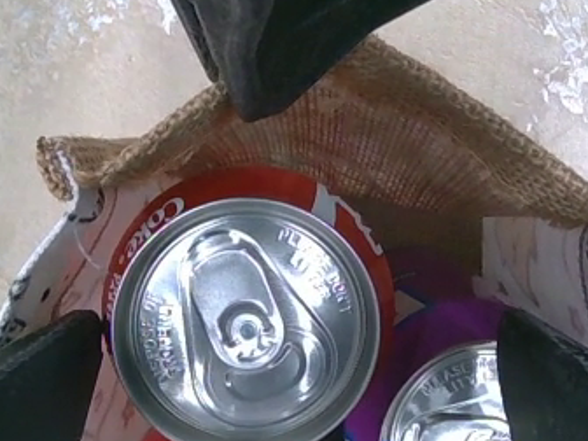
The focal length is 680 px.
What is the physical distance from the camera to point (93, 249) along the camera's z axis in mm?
145

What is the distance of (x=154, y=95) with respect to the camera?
0.277 meters

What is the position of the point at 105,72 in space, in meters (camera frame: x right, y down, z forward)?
(-0.075, -0.060, 0.278)

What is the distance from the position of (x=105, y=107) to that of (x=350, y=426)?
17.2 cm

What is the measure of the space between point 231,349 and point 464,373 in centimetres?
5.9

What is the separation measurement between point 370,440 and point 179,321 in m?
0.060

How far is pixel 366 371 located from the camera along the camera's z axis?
0.140 metres

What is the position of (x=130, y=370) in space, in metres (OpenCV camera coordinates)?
(-0.033, 0.030, 0.139)

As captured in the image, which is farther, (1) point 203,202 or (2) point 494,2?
(2) point 494,2

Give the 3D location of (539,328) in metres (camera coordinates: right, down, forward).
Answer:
(0.045, 0.020, 0.124)

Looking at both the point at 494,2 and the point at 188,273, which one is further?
the point at 494,2

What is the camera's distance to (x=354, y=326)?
13.9 centimetres

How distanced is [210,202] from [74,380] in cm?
4.4

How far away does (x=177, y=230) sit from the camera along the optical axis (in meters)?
0.137

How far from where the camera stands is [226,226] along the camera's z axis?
0.137 meters

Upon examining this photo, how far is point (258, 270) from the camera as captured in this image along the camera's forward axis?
0.449 ft

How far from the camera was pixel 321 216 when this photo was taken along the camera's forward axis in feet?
0.452

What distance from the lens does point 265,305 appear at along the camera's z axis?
0.451ft

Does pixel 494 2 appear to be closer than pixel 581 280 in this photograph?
No

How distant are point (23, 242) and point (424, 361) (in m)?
0.190

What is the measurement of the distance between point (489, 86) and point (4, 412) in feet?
0.716
